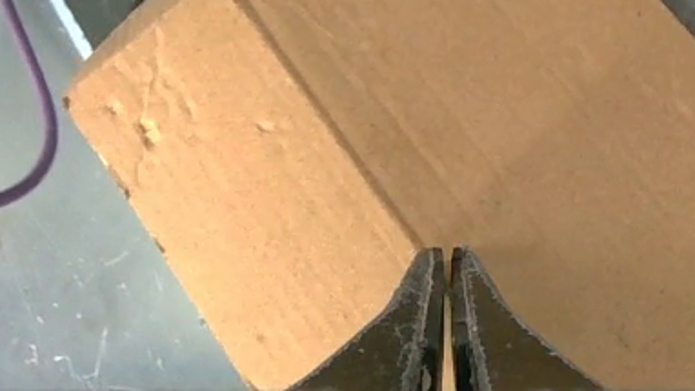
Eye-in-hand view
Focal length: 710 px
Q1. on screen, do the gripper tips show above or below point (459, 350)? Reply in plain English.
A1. In the image, the gripper tips are above point (459, 350).

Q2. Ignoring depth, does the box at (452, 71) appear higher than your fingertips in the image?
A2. Yes.

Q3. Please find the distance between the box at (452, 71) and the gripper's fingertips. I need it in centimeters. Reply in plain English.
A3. The separation between the fingertips and the box at (452, 71) measures 4.9 cm.

